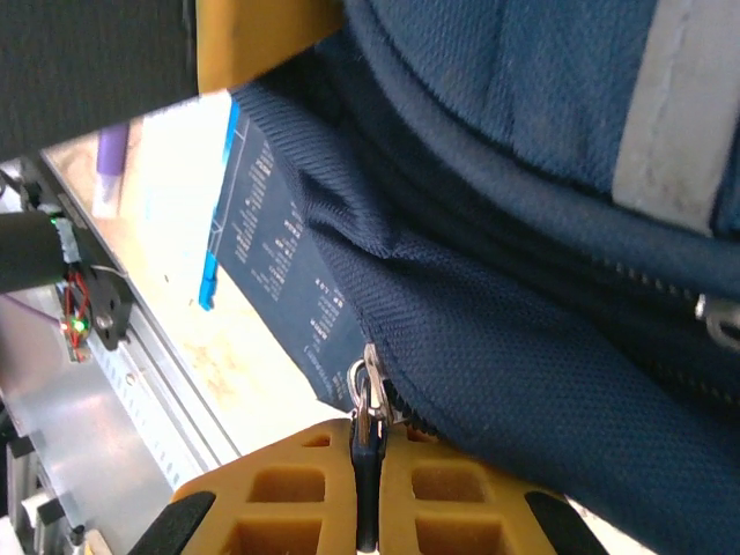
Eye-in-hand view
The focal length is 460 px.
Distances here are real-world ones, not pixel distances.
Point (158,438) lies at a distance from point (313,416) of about 20.5 centimetres.
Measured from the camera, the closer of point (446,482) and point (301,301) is point (446,482).
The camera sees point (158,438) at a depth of 36.4 centimetres.
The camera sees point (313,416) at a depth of 22.8 centimetres.
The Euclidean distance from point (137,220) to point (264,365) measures 14.5 centimetres.
